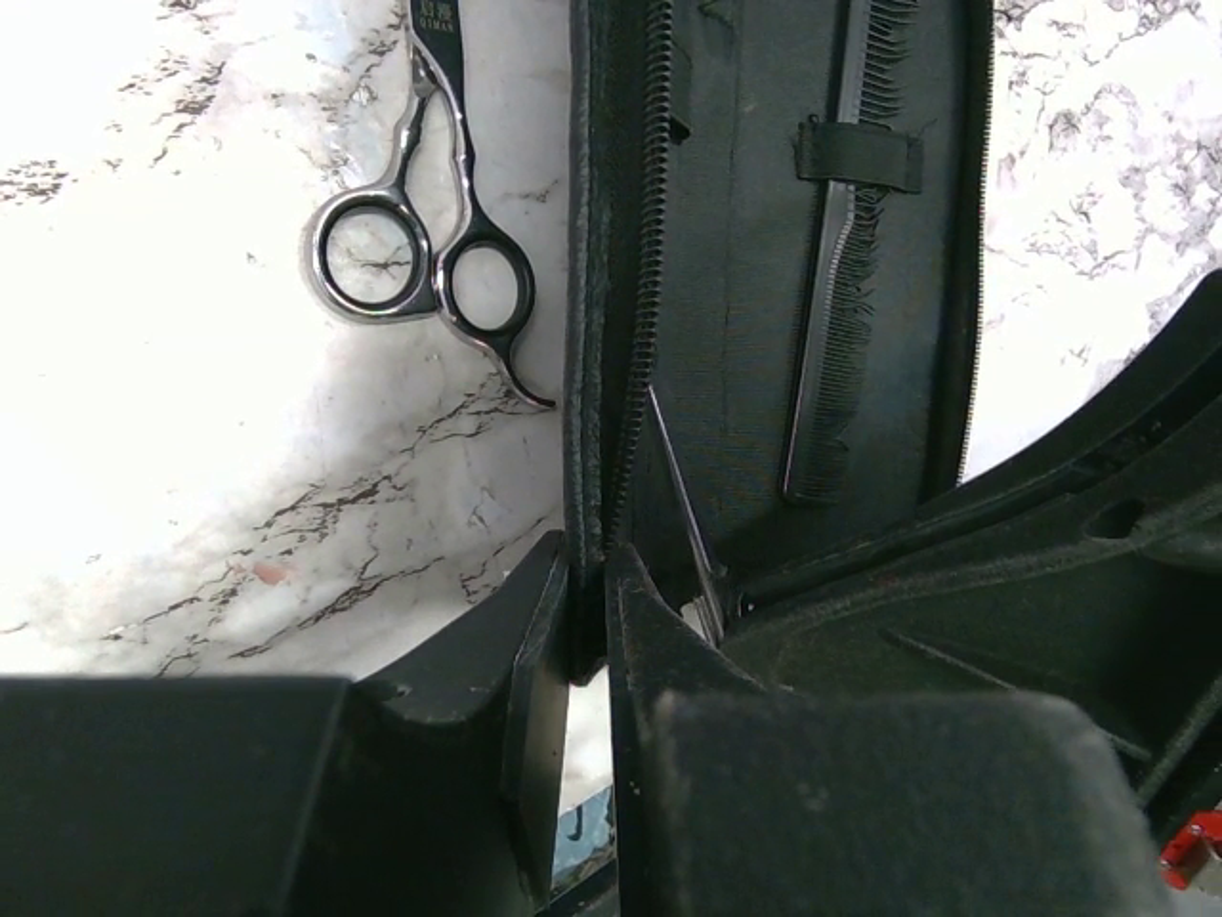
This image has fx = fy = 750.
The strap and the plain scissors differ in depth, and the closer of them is the plain scissors.
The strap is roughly 1.7 centimeters across.
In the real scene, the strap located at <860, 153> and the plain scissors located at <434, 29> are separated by 12.9 centimeters, point to point.
